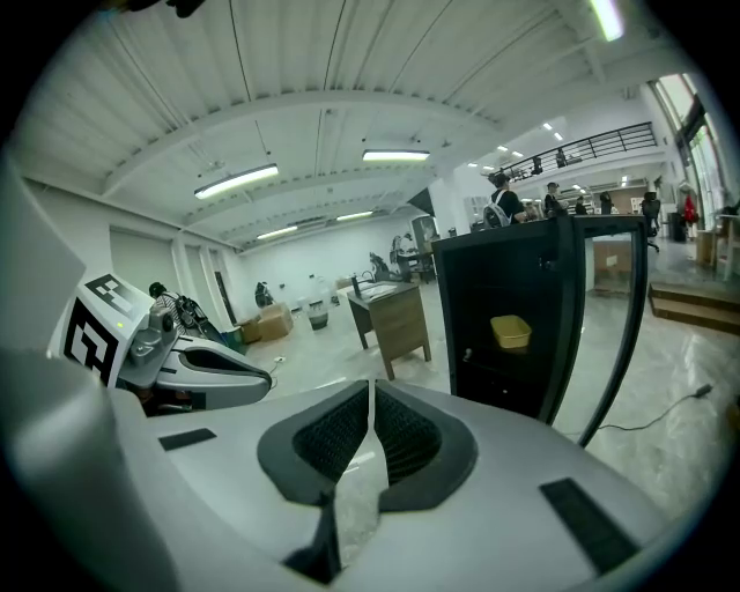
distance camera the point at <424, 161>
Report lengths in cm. About 315.3 cm from the camera.
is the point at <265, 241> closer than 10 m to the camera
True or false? True.
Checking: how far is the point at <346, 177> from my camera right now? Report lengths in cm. Close to 310.7 cm.
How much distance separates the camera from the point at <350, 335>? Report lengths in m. Its depth is about 2.697 m.
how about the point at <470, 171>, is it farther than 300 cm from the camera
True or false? True.
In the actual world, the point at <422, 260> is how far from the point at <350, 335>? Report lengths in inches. They're about 128.9 in apart.
